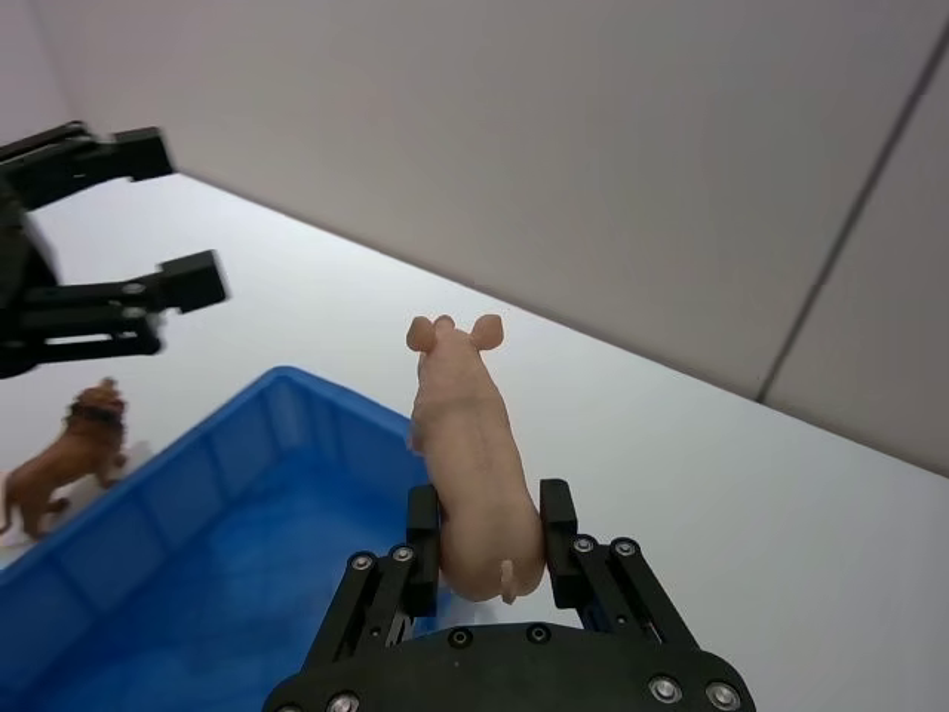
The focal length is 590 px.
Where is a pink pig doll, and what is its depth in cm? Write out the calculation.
Position in the image: (464, 423)
Edges: (444, 315), (495, 597)
Size in pixels = sqrt((495 - 444)^2 + (597 - 315)^2) = 287 px
True size ≈ 8.9 cm
Distance from the camera = focal length * true size / size in pixels = 590 * 8.9 / 287 = 18.3 cm
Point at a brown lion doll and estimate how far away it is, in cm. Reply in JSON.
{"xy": [67, 454], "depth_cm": 35.6}
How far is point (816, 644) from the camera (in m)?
0.336
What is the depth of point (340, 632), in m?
0.122
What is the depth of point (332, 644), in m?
0.118
